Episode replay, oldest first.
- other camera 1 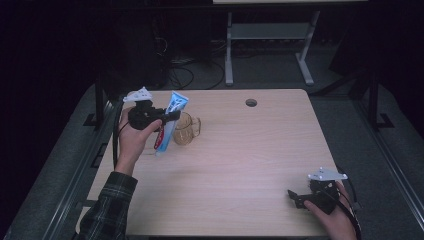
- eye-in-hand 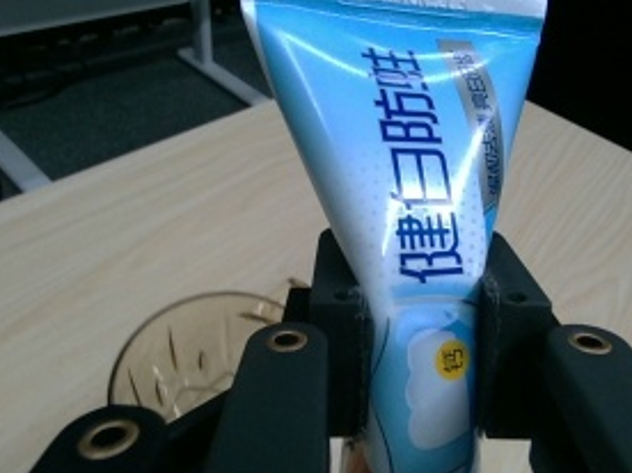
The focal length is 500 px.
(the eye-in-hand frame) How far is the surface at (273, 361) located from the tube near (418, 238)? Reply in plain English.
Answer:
The surface at (273, 361) and the tube near (418, 238) sit about 31 mm from each other.
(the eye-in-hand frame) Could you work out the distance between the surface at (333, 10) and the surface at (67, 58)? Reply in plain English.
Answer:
In the real scene, the surface at (333, 10) and the surface at (67, 58) are separated by 2090 mm, point to point.
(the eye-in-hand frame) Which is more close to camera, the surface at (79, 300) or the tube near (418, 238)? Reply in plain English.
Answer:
Between the surface at (79, 300) and the tube near (418, 238), the one that comes first in depth is the tube near (418, 238).
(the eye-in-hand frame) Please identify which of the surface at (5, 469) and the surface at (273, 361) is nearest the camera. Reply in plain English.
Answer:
In the depth comparison of the surface at (5, 469) and the surface at (273, 361), the closer one is the surface at (273, 361).
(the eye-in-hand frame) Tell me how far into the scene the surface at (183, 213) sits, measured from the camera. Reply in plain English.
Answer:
The estimated depth of the surface at (183, 213) from the camera is 389 mm.
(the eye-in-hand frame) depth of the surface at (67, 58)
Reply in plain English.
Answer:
The depth at the surface at (67, 58) is 1876 mm.
